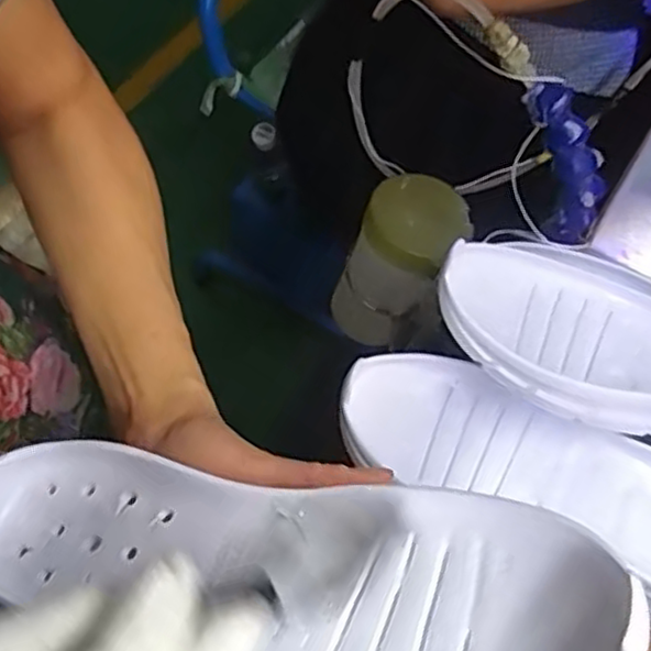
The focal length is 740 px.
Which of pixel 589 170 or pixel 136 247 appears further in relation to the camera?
pixel 589 170

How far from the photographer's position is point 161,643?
0.194 meters

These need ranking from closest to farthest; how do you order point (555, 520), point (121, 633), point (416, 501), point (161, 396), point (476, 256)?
point (121, 633), point (555, 520), point (416, 501), point (161, 396), point (476, 256)

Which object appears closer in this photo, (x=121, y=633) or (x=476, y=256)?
(x=121, y=633)

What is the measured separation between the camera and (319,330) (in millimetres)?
1174

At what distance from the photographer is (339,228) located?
1.054 metres

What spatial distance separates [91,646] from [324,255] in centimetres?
93.2

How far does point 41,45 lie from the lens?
1.175ft

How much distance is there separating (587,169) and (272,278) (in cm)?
80.3

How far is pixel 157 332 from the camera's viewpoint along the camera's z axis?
37.2cm

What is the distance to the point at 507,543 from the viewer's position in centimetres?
25.4

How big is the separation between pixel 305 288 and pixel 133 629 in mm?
975

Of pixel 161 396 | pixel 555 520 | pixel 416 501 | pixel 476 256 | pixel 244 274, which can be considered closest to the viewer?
pixel 555 520

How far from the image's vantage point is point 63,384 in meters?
0.434

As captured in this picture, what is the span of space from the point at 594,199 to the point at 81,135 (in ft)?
0.977

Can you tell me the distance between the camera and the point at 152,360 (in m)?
0.362

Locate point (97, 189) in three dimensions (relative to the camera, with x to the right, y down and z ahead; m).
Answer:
(-0.122, -0.073, 0.388)

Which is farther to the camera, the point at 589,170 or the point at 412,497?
the point at 589,170

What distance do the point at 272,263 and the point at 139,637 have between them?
1.009 m

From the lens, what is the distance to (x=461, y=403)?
0.422 meters

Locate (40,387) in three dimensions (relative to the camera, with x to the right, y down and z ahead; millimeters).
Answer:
(-164, 35, 418)

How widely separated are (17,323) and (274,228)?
28.85 inches

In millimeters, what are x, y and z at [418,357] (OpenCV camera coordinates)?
(51, 18, 418)
